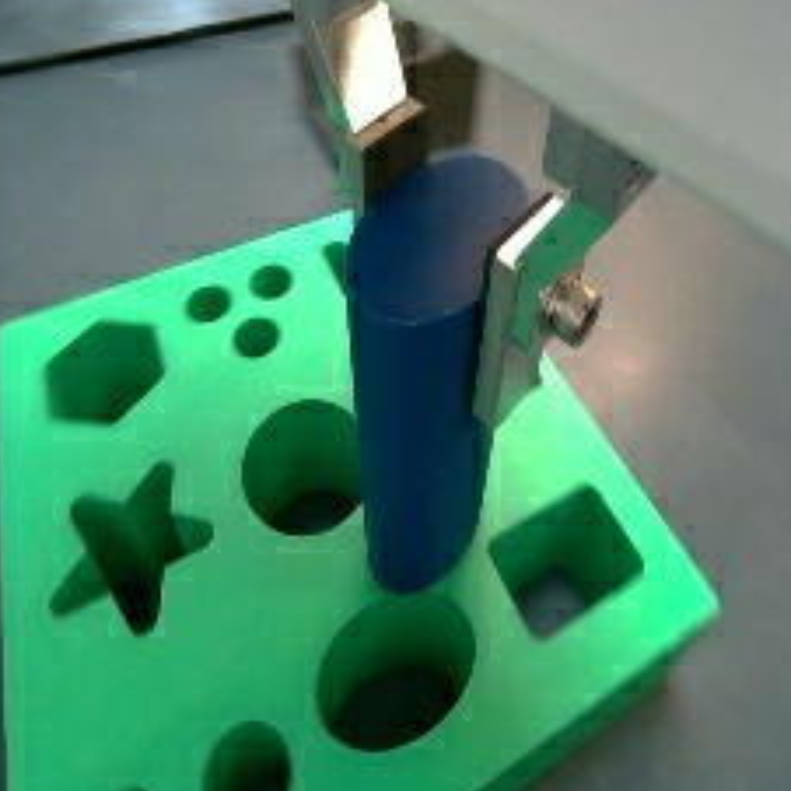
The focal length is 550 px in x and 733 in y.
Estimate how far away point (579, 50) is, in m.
0.07
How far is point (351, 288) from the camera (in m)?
0.12
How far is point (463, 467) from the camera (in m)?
0.16
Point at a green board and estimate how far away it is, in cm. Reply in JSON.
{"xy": [208, 680], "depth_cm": 18.1}
